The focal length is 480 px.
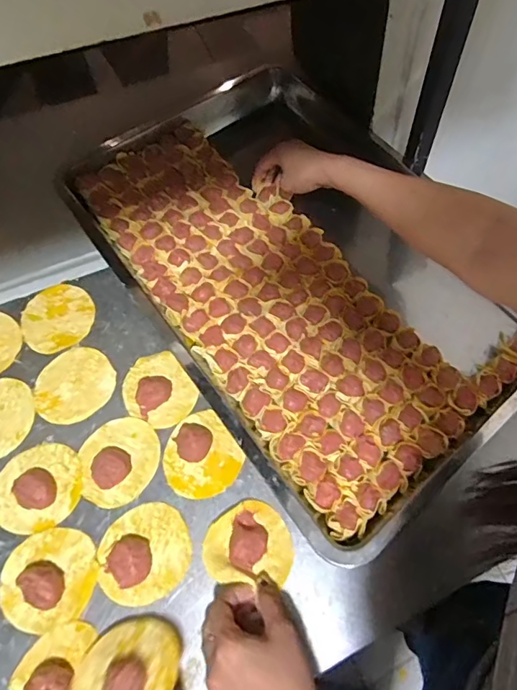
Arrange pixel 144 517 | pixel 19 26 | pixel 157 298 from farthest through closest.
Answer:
pixel 157 298 → pixel 144 517 → pixel 19 26

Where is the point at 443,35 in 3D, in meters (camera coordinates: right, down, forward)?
(0.203, -0.342, 0.463)

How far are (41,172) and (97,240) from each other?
34.2 cm

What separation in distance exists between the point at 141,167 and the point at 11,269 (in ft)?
0.694

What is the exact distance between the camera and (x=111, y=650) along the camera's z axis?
1.525 feet

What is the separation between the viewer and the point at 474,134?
808 millimetres

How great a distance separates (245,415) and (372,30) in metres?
0.459

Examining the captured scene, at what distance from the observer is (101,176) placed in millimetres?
647

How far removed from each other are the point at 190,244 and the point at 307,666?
0.431 meters

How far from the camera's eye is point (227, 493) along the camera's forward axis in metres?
0.523

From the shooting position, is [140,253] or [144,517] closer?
[144,517]

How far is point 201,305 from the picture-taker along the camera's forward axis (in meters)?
0.570

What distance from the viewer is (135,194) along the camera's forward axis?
2.082 ft

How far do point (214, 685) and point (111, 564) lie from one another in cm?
13.7

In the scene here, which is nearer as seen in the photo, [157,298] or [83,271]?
[157,298]

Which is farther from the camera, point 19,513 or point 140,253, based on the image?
point 140,253

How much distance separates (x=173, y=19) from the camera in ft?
1.382

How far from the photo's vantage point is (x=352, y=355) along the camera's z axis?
53.4 cm

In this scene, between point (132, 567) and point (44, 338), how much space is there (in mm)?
274

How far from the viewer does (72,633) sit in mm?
490

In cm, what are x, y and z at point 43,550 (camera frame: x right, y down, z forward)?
(-19.4, 18.2, 52.1)

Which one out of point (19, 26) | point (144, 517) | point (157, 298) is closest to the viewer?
point (19, 26)

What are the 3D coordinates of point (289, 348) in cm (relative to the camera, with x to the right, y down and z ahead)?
(4.0, -0.3, 54.0)
